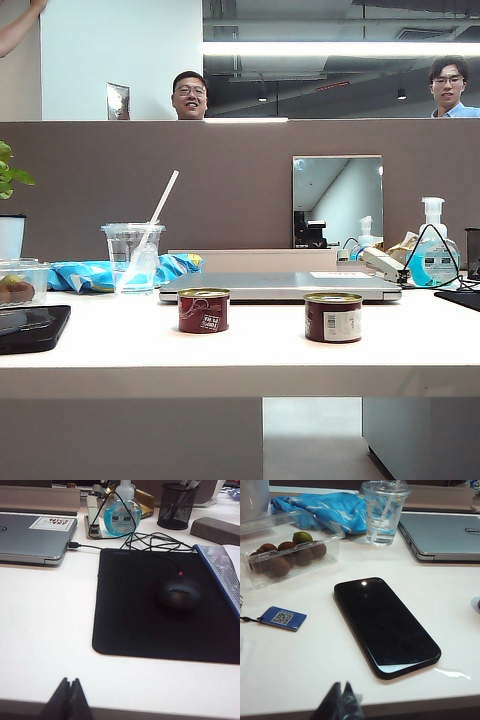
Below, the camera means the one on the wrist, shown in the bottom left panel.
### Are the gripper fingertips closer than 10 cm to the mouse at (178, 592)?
No.

